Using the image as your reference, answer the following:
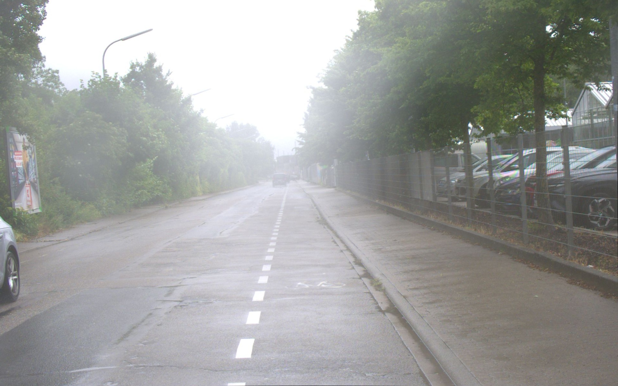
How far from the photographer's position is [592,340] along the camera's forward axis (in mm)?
8591

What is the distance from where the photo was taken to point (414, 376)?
26.1ft

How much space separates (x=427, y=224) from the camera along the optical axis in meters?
25.5

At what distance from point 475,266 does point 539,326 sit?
5441 millimetres

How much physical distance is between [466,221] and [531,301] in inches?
443

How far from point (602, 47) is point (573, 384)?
1004 centimetres

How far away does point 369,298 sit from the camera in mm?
12661

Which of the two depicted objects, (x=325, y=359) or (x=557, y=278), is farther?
(x=557, y=278)

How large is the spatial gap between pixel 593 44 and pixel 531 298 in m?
6.41

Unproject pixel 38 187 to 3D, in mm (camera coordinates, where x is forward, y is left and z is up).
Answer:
(37016, 9002, 59)

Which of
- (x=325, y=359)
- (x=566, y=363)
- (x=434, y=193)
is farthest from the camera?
(x=434, y=193)

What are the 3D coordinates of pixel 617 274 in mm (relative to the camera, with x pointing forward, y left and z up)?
(11351, -3194, -878)

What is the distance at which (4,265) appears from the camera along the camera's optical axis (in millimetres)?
12930

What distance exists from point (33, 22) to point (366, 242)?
65.8 feet

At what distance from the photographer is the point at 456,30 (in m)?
17.9

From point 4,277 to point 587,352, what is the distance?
7.33 m

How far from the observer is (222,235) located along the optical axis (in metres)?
25.8

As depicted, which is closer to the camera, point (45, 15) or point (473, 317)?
point (473, 317)

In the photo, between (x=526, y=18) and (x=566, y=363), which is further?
(x=526, y=18)

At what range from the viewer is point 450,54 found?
55.8ft

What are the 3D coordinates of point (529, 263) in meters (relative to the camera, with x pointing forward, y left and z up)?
(14.54, -2.93, -0.97)

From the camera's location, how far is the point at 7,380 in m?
8.23

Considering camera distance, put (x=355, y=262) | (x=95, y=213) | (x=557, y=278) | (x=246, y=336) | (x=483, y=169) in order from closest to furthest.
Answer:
1. (x=246, y=336)
2. (x=557, y=278)
3. (x=355, y=262)
4. (x=483, y=169)
5. (x=95, y=213)
